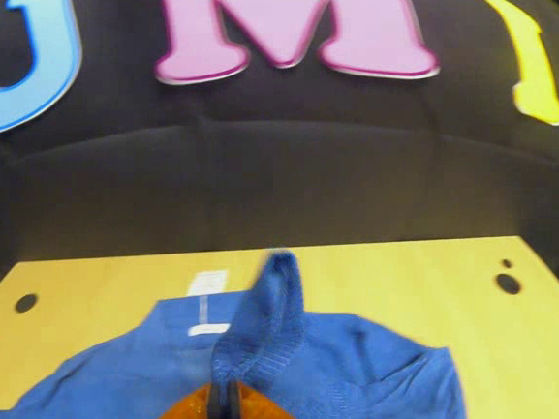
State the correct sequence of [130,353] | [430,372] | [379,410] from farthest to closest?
[130,353], [430,372], [379,410]

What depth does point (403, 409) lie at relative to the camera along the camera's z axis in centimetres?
21.7

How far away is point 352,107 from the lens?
1.318 ft

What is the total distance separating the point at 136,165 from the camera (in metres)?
0.423

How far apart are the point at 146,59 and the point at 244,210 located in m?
0.297

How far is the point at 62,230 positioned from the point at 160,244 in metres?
0.197

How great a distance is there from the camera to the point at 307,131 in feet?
1.373

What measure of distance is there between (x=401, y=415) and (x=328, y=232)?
1.171 ft

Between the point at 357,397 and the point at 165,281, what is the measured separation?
1.136 ft

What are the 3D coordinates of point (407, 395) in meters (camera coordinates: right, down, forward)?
(0.138, 0.192, 0.234)

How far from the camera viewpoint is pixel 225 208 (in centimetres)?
48.3

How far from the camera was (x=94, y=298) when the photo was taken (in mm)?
405

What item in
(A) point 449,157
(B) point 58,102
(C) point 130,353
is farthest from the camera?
(A) point 449,157

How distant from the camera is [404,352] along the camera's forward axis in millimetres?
295

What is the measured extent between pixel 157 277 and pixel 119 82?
1.140 feet

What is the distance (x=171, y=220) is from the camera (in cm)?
48.7

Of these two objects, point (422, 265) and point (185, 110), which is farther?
point (422, 265)

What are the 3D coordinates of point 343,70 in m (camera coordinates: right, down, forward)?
(0.092, -0.210, 0.367)

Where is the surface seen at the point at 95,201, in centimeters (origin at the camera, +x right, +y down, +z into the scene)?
(-30.0, -2.6, 44.8)

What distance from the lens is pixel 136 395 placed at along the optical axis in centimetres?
24.2

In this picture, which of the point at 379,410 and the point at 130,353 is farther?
the point at 130,353

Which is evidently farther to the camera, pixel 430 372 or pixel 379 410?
pixel 430 372

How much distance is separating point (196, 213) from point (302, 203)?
6.70 inches
